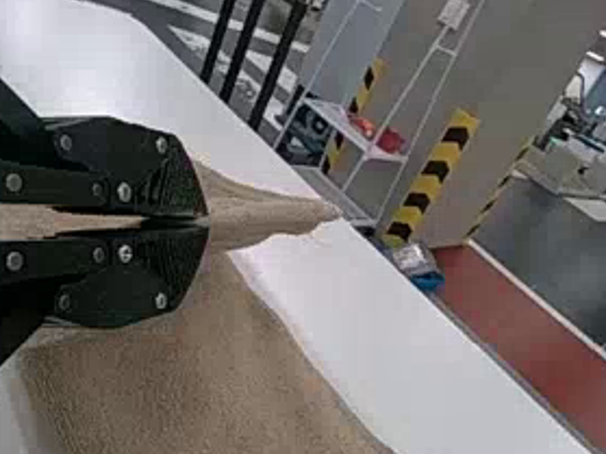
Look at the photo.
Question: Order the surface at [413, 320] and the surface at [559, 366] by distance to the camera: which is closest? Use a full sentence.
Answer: From the camera's viewpoint, the closer of the surface at [413, 320] and the surface at [559, 366] is the surface at [413, 320].

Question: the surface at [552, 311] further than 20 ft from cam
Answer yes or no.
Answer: No.

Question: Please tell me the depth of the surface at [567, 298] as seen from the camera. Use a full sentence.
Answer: The z-distance from the camera to the surface at [567, 298] is 9.9 ft.

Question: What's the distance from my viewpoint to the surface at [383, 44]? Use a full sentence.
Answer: The surface at [383, 44] lies at roughly 8.2 ft from the camera.

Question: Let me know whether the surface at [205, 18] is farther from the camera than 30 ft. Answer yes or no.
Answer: No.

